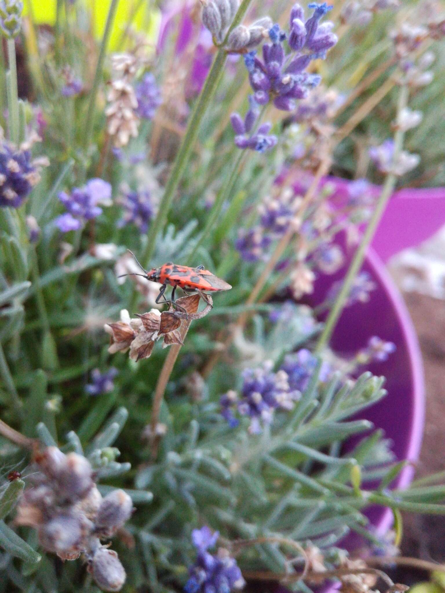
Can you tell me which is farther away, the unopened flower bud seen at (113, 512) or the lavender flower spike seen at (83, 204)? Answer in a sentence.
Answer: The lavender flower spike is the farther one.
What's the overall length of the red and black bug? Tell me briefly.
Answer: Somewhere around 1.6 cm.
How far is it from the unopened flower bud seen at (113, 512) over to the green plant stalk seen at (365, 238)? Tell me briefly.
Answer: approx 8.6 cm
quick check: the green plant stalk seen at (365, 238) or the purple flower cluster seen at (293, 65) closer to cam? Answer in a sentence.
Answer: The purple flower cluster sits closer.
